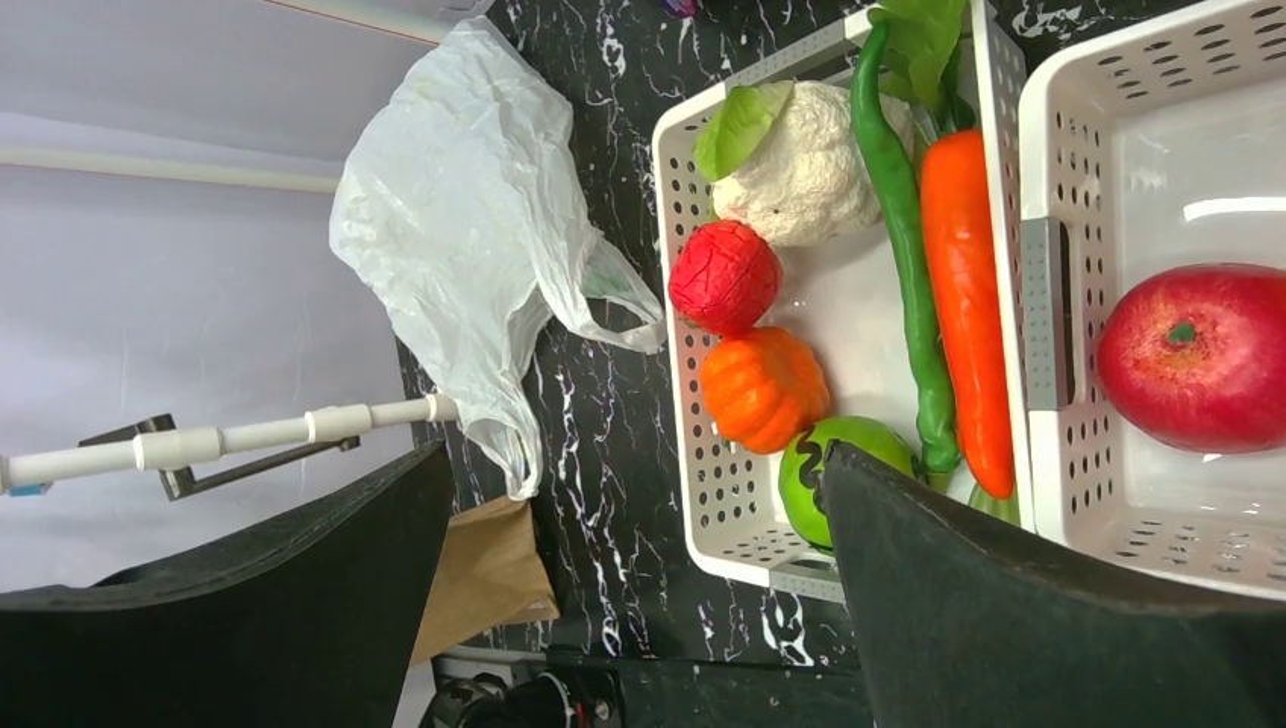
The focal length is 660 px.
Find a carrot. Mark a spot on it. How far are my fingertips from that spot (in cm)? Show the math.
Where the fingertips would meet: pixel (635, 455), depth ≈ 14.9 cm
Carrot: pixel (953, 205), depth ≈ 30.9 cm
Forward = object depth - fingertip depth = 30.9 - 14.9 = 16.0 cm
Right of the fingertips ≈ 14.8 cm
Down from the fingertips ≈ -9.7 cm
Total distance = sqrt(forward^2 + right^2 + down^2) = sqrt(16.0^2 + 14.8^2 + (-9.7)^2) = 23.9 cm
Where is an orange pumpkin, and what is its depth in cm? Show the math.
Location: (765, 390)
Edge pixels: (736, 336), (790, 438)
Span in pixels = sqrt((790 - 736)^2 + (438 - 336)^2) = 115 px
Actual span ≈ 6.9 cm
Distance from the camera = focal length * actual span / span in pixels = 660 * 6.9 / 115 = 39.6 cm
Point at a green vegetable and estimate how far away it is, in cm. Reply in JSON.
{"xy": [739, 128], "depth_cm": 32.2}
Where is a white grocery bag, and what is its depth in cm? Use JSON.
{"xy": [479, 254], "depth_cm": 60.9}
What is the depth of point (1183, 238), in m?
0.295
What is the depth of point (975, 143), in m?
0.305
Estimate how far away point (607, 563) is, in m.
0.627
